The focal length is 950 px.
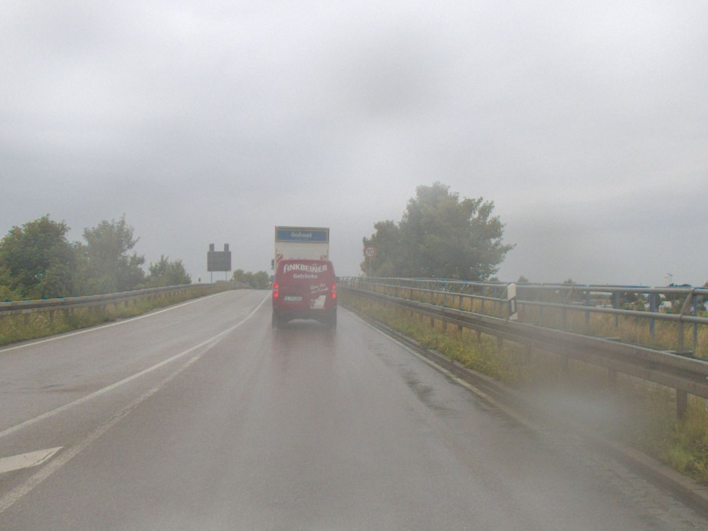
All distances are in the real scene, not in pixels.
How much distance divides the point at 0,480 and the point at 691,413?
6242mm

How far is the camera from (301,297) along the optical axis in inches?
1025

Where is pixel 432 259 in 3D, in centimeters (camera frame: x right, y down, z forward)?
(522, -39, 6375)

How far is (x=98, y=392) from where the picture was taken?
12317 millimetres

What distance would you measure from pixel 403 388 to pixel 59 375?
5.38 m

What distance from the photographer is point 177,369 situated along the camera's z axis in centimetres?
1521

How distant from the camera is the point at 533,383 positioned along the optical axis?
12.5 m

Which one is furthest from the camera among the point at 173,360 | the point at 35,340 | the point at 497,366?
the point at 35,340

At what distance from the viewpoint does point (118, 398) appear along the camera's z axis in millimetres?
11829

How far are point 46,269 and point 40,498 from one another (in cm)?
3669

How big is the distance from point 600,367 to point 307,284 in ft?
46.3

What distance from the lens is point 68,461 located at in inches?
308

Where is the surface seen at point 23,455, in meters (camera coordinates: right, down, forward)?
(-2.80, 1.54, 7.99)

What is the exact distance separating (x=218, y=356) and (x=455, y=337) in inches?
232

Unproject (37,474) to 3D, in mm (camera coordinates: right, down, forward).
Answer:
(-2492, 1566, 7418)

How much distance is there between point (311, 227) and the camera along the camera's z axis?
4405cm

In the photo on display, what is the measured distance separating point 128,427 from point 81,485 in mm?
2584

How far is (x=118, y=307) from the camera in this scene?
34.1 m

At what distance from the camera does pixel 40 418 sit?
1032 cm

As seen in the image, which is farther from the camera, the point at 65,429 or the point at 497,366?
the point at 497,366

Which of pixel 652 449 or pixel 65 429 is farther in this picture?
pixel 65 429

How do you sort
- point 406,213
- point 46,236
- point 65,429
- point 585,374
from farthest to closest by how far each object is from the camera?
point 406,213 → point 46,236 → point 585,374 → point 65,429

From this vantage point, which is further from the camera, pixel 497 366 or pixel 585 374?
pixel 497 366
